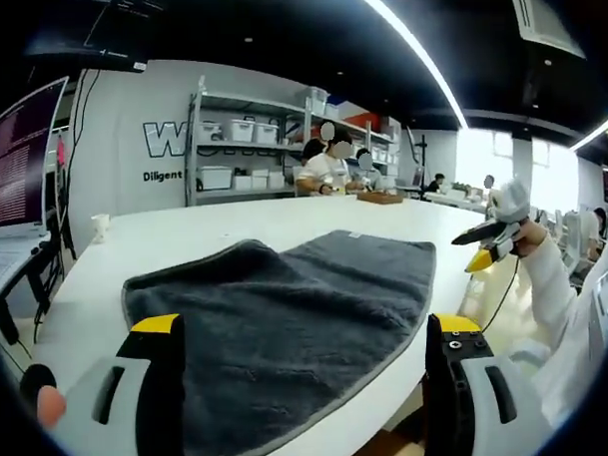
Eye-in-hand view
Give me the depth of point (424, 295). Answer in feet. 1.0ft
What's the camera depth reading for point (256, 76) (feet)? 8.5ft
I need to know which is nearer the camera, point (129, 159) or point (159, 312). point (159, 312)
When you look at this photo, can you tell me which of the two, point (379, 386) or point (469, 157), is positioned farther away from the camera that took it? point (469, 157)
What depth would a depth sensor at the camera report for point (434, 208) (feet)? 4.8ft
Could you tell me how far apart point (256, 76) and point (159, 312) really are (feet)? 11.3ft
